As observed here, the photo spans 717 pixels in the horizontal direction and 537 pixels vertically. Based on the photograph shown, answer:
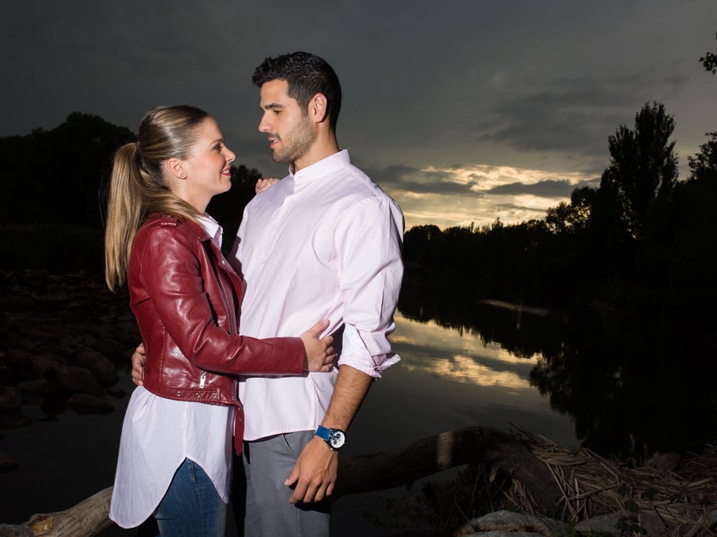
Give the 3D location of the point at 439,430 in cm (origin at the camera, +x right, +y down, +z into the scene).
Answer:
(124, 247, 914)

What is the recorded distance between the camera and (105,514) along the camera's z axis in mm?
2491

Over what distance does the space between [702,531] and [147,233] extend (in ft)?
13.0

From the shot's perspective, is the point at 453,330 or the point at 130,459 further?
the point at 453,330

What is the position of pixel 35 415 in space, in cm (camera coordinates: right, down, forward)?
(-385, 175, 704)

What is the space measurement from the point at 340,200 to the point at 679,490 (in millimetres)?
3857

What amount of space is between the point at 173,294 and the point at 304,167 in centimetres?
79

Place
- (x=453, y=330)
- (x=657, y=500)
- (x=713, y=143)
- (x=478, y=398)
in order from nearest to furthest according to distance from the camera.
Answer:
1. (x=657, y=500)
2. (x=478, y=398)
3. (x=453, y=330)
4. (x=713, y=143)

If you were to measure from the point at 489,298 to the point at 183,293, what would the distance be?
35634 millimetres

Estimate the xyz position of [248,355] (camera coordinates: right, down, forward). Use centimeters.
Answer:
(-32, 25, 171)

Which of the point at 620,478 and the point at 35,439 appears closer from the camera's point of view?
the point at 620,478

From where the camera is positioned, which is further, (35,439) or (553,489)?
(35,439)

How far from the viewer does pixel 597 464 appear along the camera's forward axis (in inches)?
181

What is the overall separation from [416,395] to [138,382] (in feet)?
31.3

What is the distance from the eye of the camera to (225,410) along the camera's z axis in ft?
5.80

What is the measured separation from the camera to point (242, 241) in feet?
8.03

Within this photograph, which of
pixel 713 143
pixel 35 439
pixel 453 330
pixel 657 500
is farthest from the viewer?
pixel 713 143

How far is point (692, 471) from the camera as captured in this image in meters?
5.51

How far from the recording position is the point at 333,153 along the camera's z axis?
88.1 inches

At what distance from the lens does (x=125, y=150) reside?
1956mm

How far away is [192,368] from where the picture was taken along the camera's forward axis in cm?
172

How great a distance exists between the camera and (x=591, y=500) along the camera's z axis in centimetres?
436

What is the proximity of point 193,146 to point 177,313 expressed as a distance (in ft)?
1.92
